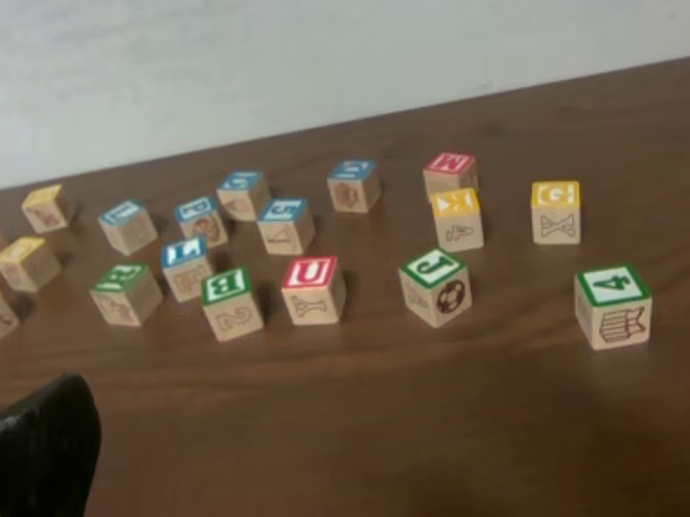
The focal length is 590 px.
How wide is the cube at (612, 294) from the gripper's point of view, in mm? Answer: about 38 millimeters
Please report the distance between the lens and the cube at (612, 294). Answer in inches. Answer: about 11.7 inches
